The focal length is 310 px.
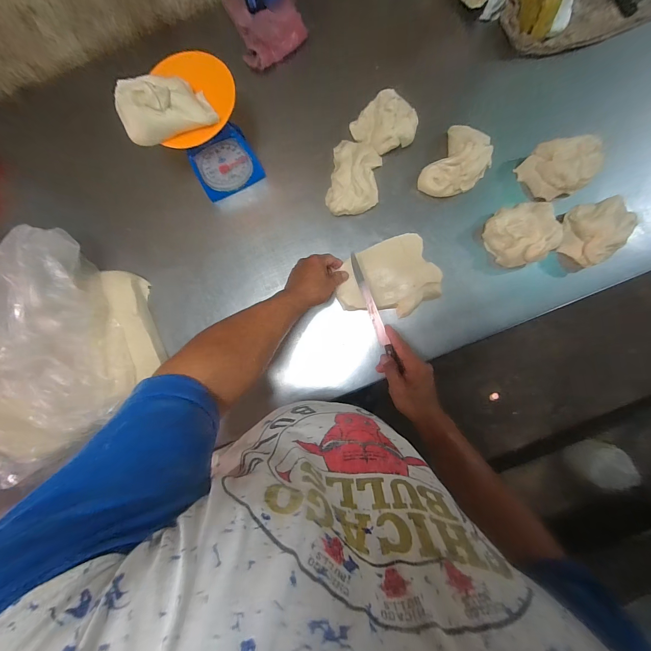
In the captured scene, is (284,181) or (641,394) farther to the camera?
(641,394)

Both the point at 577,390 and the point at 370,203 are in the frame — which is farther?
the point at 577,390

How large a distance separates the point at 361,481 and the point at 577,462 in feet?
4.439

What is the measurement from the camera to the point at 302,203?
625mm

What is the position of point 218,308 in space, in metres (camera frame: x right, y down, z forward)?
(-0.219, -0.034, 0.622)

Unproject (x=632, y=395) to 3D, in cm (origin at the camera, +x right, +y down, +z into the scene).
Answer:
(133.8, 30.3, 133.0)

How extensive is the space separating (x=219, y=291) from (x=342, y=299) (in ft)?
0.831

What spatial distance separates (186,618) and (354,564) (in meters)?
0.103

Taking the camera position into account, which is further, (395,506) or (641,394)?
(641,394)

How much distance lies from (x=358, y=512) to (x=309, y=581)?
93 mm

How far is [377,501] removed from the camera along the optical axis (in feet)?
0.865

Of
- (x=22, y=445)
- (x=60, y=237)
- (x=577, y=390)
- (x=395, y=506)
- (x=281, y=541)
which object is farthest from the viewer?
(x=577, y=390)

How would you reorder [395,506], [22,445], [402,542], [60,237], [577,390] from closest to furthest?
[402,542], [395,506], [60,237], [22,445], [577,390]

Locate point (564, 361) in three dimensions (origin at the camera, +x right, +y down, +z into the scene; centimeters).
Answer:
(96.3, 14.7, 123.1)

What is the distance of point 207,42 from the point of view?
715mm

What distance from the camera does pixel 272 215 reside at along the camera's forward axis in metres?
0.624

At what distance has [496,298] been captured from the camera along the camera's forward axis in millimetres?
591

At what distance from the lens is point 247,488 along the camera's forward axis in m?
0.221

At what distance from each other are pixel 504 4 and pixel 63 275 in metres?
0.961

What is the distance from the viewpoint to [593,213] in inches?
21.42

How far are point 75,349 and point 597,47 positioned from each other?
117.4 centimetres

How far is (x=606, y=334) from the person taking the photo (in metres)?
1.330

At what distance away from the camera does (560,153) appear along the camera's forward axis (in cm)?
55.2
